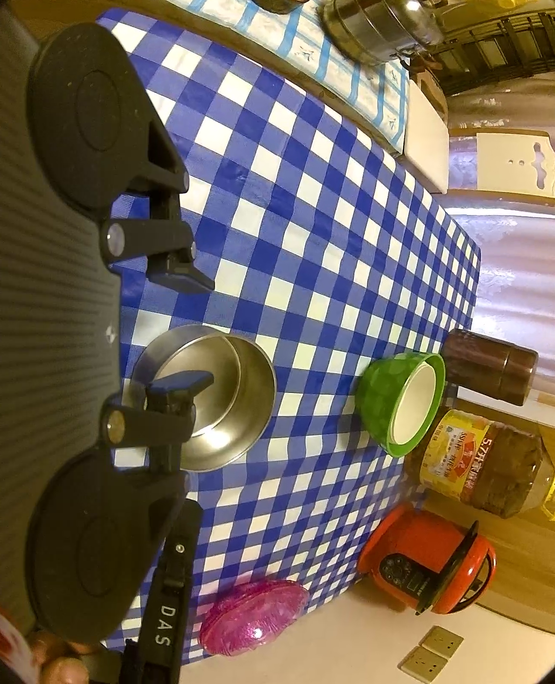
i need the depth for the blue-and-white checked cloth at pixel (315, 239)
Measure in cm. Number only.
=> 31.2
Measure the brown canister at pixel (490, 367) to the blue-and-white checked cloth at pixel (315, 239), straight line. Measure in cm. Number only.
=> 42.7
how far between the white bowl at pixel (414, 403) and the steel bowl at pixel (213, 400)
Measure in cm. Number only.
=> 30.2
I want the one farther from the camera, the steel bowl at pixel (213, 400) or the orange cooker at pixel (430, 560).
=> orange cooker
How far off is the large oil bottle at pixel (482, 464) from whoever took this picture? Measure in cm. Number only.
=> 43.5
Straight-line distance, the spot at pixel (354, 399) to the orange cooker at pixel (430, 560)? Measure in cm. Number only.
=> 39.3
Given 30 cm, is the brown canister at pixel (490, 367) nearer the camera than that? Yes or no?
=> No
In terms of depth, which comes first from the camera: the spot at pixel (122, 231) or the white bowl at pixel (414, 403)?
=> spot at pixel (122, 231)
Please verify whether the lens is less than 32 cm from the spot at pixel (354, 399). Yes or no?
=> No
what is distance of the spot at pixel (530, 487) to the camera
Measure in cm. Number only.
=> 36.6
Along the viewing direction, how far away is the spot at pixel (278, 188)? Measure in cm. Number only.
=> 27.1
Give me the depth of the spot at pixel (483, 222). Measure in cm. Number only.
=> 133.3
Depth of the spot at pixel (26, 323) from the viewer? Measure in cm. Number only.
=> 3.8
